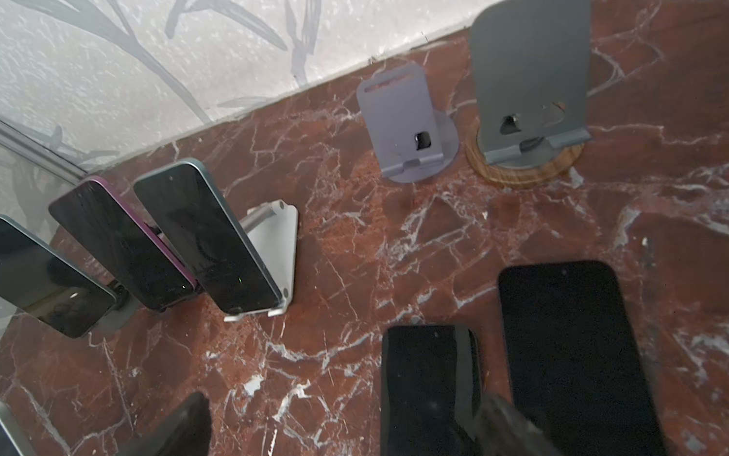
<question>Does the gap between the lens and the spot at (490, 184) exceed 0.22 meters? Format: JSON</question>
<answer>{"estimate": true}</answer>
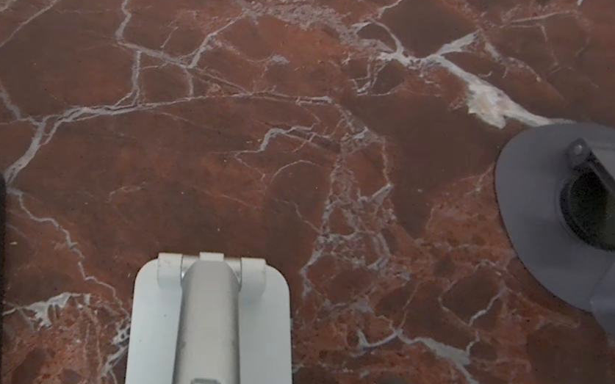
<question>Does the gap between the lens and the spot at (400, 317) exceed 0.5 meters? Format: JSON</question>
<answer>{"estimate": false}</answer>
